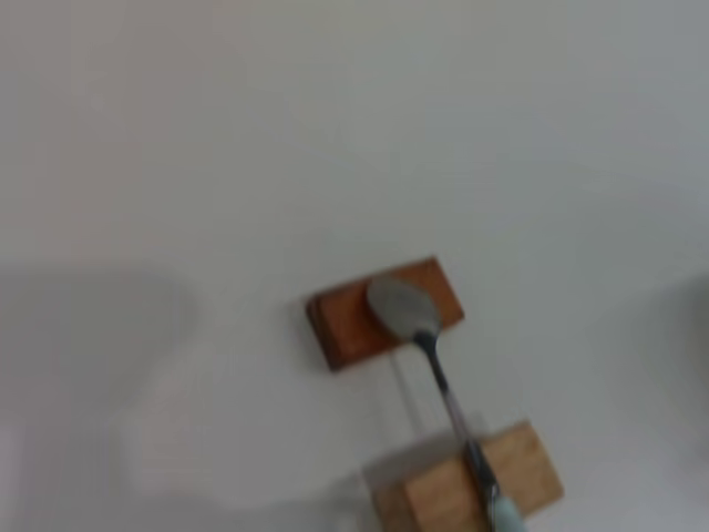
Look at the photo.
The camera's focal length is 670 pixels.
Prompt: Pixel (371, 280) vs pixel (311, 94): is the first one farther from the camera? True or false?
Response: false

Prompt: What's farther from the viewpoint: pixel (355, 514) or pixel (499, 407)?
Response: pixel (499, 407)

Prompt: From the camera's point of view, is pixel (502, 33) more than 0.9 m away? True or false?
Response: false

Prompt: Find the depth of pixel (513, 18). Use metres. Leave out the unit.
Response: 0.39

Prompt: Using depth, how far is pixel (513, 18) from pixel (311, 94)? Use metres. Leave out the unit.
Response: 0.15

Prompt: What's the depth to pixel (563, 430)? Use metres. Leave out the unit.
Response: 0.29

